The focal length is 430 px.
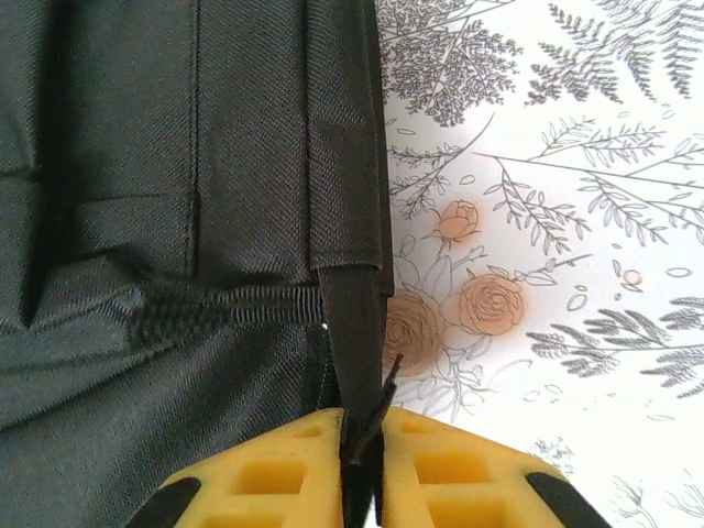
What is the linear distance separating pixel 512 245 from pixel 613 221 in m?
0.042

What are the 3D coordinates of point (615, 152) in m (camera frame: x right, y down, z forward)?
(0.112, -0.048, 0.183)

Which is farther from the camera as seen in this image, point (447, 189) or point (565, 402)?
point (447, 189)

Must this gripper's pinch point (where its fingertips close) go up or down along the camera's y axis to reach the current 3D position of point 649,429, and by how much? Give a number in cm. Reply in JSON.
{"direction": "down", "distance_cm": 2.7}

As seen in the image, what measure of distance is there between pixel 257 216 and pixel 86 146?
69 millimetres

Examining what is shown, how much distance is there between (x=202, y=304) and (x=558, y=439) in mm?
144

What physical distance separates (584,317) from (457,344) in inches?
2.06

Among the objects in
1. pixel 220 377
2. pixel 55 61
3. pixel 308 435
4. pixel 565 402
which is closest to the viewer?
pixel 308 435

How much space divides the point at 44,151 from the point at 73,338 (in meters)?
0.062

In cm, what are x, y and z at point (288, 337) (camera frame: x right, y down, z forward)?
(-1.8, 2.0, 11.8)

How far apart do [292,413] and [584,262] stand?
135 millimetres

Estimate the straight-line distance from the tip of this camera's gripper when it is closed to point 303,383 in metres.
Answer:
0.027

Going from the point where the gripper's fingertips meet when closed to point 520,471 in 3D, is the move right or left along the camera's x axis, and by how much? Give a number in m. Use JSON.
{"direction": "right", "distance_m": 0.023}

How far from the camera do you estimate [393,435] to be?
76 millimetres

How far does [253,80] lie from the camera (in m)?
0.121

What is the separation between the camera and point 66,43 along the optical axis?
0.146 m

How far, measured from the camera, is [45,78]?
0.138 m

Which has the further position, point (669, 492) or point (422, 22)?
point (422, 22)

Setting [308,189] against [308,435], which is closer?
[308,435]

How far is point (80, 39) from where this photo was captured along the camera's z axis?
0.478 feet

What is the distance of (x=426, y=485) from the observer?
6.1 cm

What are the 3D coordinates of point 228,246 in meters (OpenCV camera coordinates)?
(-0.034, -0.004, 0.113)

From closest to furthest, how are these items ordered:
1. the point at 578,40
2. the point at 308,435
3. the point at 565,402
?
the point at 308,435
the point at 565,402
the point at 578,40

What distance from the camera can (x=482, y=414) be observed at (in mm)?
175

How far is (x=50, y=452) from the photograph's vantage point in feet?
0.391

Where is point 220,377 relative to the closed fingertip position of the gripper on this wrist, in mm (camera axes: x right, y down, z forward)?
(-37, -5, 20)

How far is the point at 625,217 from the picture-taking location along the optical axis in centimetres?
17.7
